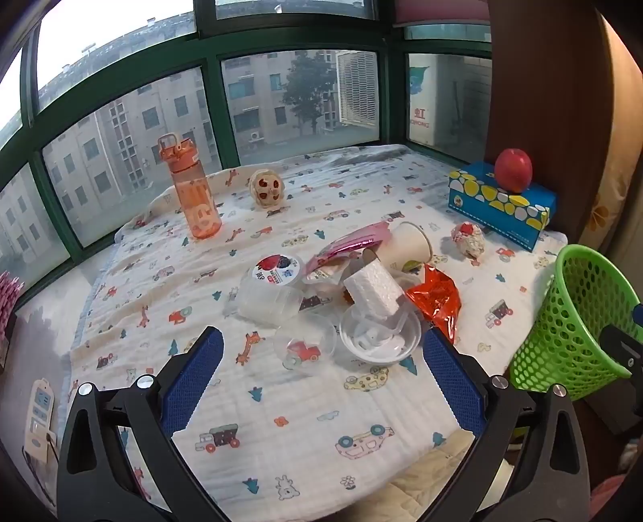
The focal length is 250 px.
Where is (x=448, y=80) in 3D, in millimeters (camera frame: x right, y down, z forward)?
(568, -817, 802)

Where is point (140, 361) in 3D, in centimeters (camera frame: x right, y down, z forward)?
(-27.0, 15.1, 26.9)

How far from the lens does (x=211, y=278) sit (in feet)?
1.298

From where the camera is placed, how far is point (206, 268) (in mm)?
416

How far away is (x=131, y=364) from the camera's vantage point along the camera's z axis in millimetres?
263

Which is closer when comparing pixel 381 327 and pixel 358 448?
pixel 358 448

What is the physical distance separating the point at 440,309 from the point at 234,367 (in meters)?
0.256

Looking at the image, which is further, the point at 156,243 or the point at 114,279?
the point at 156,243

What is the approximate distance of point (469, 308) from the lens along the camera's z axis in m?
0.292

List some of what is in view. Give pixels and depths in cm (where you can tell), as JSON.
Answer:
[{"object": "pink wrapper", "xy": [354, 241], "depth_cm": 32.6}, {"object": "remote", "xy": [38, 418]}, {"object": "green mesh basket", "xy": [579, 317]}, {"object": "small skull-like toy", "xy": [267, 187], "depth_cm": 52.8}, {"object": "crumpled paper ball", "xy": [468, 239], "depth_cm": 35.2}, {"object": "red foil wrapper", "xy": [436, 299], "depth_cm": 26.6}]

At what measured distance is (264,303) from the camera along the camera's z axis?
32.6 cm

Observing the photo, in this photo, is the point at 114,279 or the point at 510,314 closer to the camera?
the point at 510,314

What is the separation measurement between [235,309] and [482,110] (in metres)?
1.402

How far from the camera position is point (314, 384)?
0.247 meters

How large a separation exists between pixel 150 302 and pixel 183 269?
3.64 inches

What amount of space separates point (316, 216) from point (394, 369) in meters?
0.352

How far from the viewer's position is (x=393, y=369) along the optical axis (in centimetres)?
24.9

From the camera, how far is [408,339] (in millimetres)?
270
